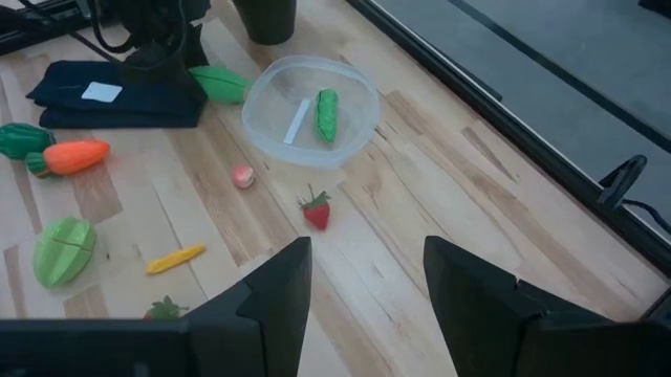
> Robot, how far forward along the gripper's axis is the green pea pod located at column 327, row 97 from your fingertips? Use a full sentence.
Counting only the direction the gripper points, the green pea pod located at column 327, row 97 is ahead of the jaw tips by 0.399 m.
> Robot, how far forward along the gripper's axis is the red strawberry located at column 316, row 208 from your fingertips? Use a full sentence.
Counting only the direction the gripper points, the red strawberry located at column 316, row 208 is ahead of the jaw tips by 0.272 m.
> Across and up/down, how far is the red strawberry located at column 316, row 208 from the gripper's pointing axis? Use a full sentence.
To center the red strawberry located at column 316, row 208 on the tool axis, the gripper moves 0.035 m to the left and 0.106 m down.
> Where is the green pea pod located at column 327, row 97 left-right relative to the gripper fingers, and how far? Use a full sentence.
The sideways correction needed to align the end effector with the green pea pod located at column 327, row 97 is 0.024 m to the left.
